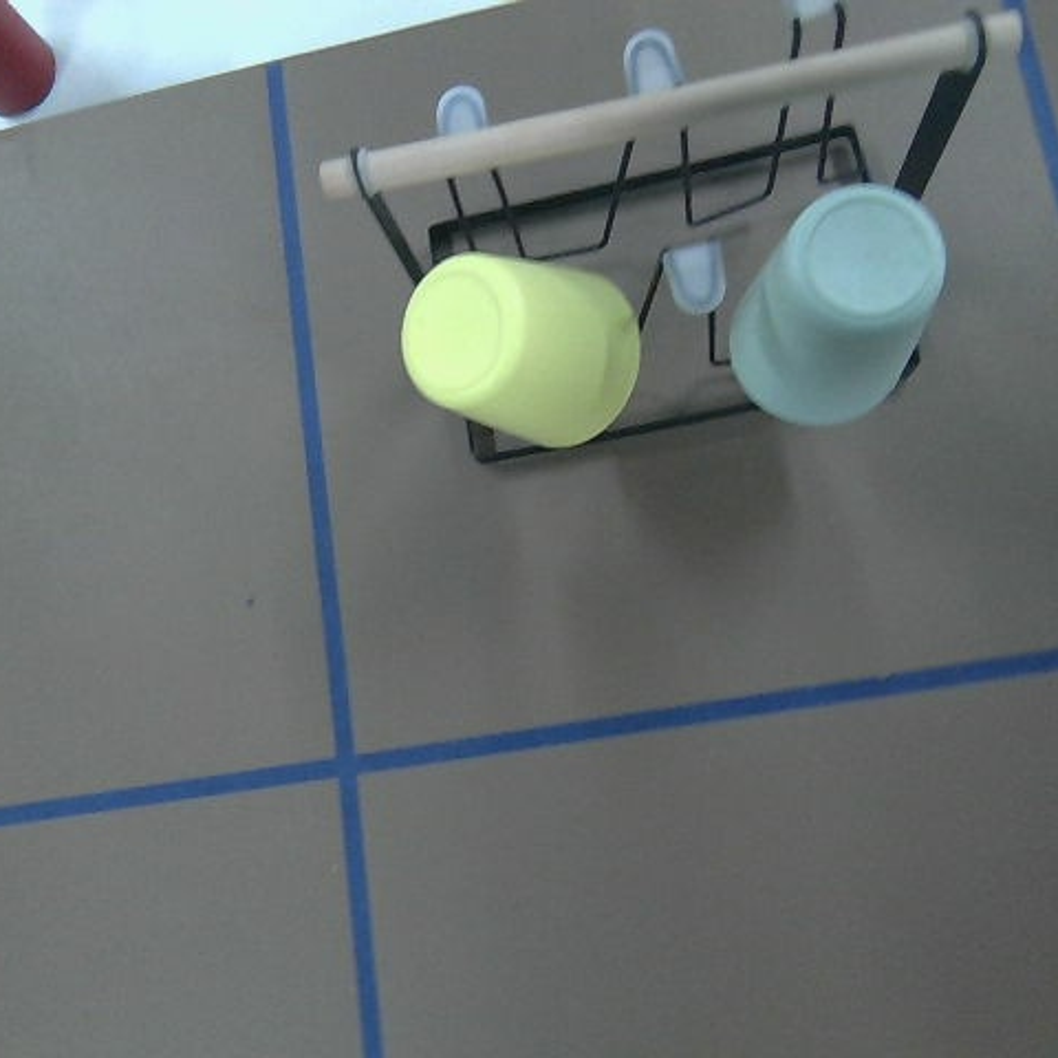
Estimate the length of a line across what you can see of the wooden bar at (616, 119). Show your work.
Real span ≈ 23.7 cm
Opposite edges: (323, 184), (977, 41)
Span in pixels = sqrt((977 - 323)^2 + (184 - 41)^2) = 669 px
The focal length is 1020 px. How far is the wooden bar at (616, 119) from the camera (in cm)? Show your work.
Distance from the camera = focal length * real span / span in pixels = 1020 * 23.7 / 669 = 36.1 cm
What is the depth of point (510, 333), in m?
0.369
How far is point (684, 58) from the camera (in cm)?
53.9
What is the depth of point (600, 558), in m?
0.520
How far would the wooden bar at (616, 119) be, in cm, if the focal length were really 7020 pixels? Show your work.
Distance from the camera = focal length * real span / span in pixels = 7020 * 23.7 / 669 = 248.7 cm
